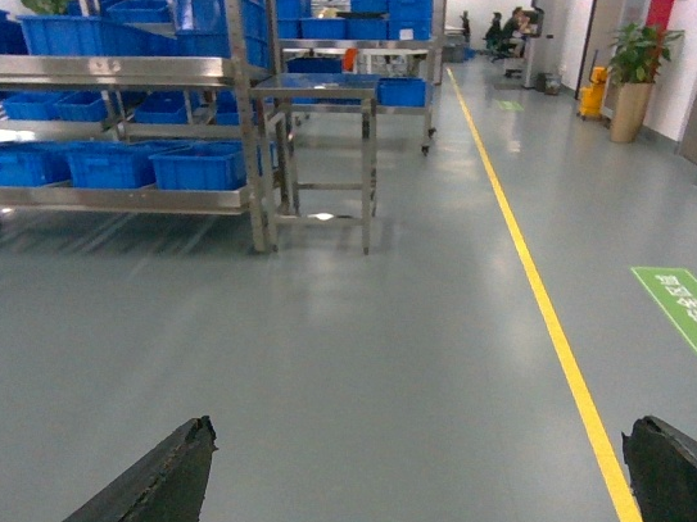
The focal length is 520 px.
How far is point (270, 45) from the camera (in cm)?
266.1
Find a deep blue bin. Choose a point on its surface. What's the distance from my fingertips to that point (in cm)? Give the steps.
Where the fingertips would meet: pixel (414, 433), depth ≈ 10.1 cm
Deep blue bin: pixel (208, 164), depth ≈ 227.9 cm
Ahead = object depth - fingertip depth = 227.9 - 10.1 = 217.8 cm
Right of the fingertips ≈ -71.4 cm
Down from the fingertips ≈ -69.5 cm
Straight-line distance = sqrt(ahead^2 + right^2 + down^2) = sqrt(217.8^2 + (-71.4)^2 + (-69.5)^2) = 239.5 cm
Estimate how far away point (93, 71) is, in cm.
206.2
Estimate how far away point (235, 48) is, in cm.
210.0
